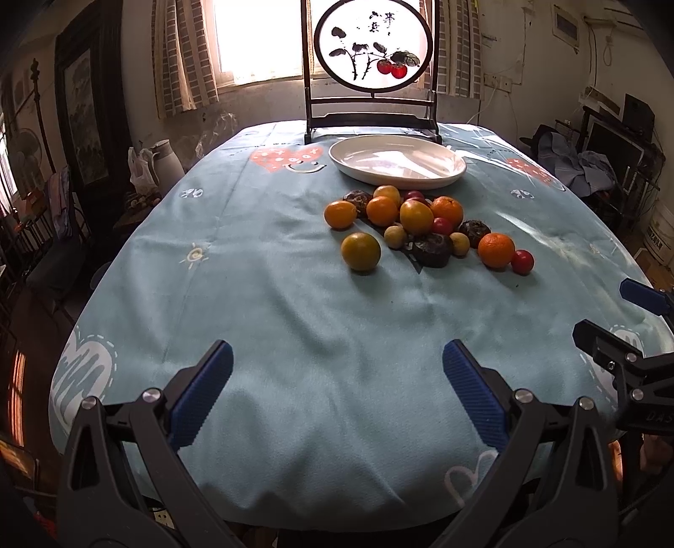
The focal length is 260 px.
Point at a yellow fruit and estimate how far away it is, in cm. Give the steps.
Position in the image: (361, 252)
Endpoints: (341, 252), (380, 252)
Apparent span = 380 - 341 = 39 px
True span ~ 3.9 cm
Depth = focal length * true span / apparent span = 260 * 3.9 / 39 = 26.0 cm
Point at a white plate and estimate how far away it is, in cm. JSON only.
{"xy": [405, 162], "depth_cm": 46.5}
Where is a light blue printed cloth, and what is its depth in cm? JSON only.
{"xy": [338, 423], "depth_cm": 14.8}
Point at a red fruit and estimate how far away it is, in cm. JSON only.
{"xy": [522, 259], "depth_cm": 24.1}
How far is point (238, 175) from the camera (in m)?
0.433
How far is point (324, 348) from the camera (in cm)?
19.8
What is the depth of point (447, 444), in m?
0.129
